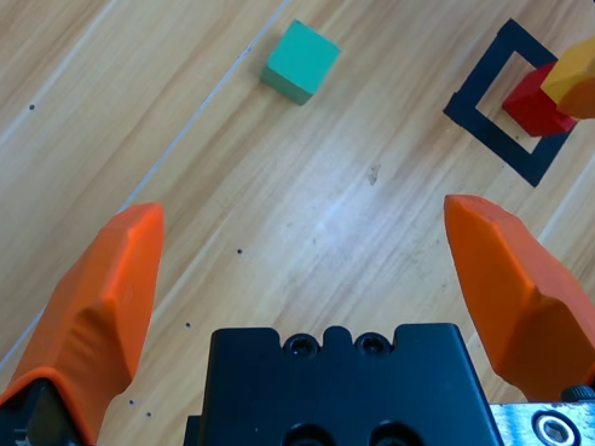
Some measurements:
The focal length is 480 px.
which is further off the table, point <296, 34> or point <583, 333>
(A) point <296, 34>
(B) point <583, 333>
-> (B)
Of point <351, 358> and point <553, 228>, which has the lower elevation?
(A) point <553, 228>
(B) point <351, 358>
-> (A)
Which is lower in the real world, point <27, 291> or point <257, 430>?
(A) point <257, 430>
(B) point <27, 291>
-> (B)
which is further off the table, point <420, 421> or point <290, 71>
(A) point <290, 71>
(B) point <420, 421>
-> (B)
